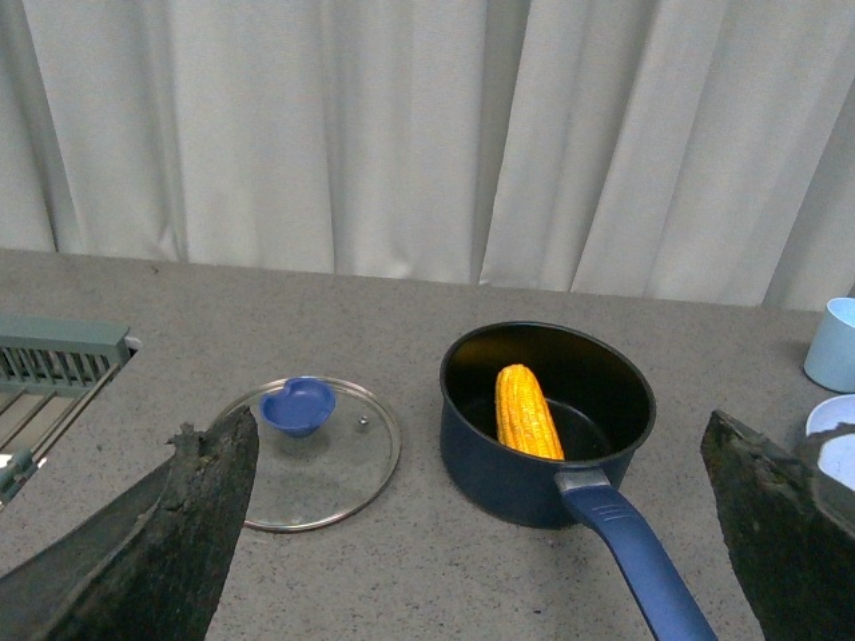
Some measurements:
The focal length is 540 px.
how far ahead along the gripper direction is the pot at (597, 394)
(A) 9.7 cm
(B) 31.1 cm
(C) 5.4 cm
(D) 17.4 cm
B
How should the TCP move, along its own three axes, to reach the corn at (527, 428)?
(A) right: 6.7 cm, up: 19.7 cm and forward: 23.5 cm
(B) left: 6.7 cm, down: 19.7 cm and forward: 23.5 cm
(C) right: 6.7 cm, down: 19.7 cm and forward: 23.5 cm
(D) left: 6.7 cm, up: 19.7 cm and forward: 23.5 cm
C
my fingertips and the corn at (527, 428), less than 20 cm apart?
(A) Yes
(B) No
B
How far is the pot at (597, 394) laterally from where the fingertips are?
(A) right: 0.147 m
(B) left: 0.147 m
A
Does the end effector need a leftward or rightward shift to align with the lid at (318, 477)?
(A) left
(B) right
A
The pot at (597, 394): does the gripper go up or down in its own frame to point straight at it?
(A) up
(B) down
B
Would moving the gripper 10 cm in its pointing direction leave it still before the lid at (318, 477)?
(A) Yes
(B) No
A
